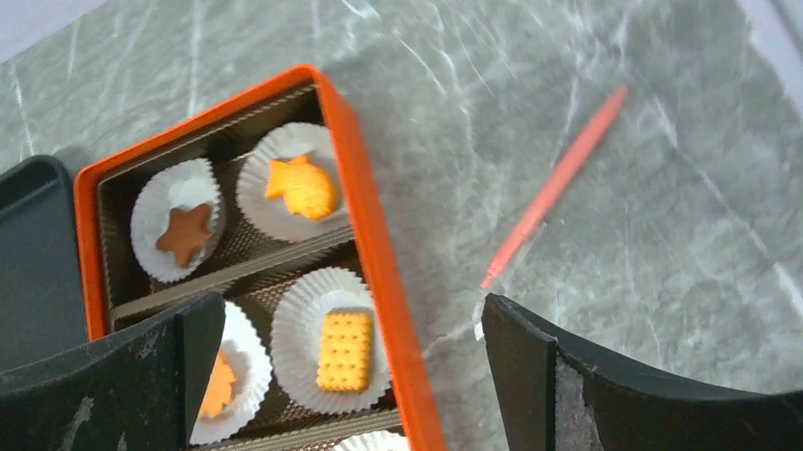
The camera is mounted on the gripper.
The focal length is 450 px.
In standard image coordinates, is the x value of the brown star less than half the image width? yes
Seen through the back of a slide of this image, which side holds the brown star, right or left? right
